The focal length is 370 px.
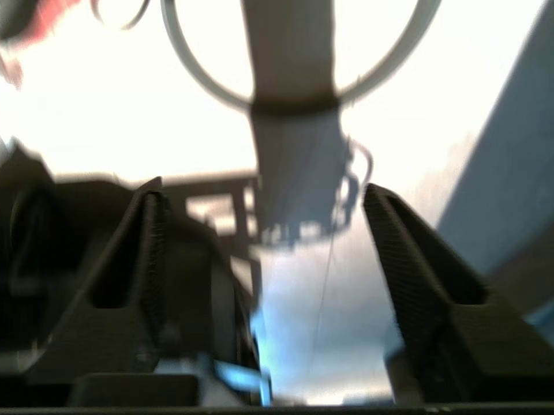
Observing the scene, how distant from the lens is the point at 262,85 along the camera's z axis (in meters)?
0.412

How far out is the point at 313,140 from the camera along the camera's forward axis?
1.561ft

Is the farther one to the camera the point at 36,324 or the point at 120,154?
the point at 120,154

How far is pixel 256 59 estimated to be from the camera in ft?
1.277

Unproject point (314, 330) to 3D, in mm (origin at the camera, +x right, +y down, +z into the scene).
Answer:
(81, 276, 840)

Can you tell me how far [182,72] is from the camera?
15.38 inches

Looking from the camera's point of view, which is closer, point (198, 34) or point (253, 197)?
point (198, 34)

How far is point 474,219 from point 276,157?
13.97 inches

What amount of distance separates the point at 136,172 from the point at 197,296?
0.602 feet

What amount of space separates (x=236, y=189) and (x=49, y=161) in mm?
244

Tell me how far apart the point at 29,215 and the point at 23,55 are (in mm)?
191

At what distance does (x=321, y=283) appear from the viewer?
713 millimetres

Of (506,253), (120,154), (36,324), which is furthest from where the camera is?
(506,253)

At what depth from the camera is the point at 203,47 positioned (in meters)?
0.374

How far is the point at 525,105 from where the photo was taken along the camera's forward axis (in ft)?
1.542

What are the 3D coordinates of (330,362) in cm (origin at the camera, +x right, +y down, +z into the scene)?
(13.5, 39.9, 96.3)

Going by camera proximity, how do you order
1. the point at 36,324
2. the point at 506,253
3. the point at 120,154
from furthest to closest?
the point at 506,253, the point at 120,154, the point at 36,324

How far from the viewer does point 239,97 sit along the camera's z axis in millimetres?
420

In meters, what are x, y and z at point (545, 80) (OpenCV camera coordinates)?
(0.304, -0.144, 0.448)

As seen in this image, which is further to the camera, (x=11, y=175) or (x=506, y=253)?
(x=506, y=253)

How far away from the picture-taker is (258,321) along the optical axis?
78.4cm

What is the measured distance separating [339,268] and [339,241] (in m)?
0.080

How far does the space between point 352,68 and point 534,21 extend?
0.180 meters
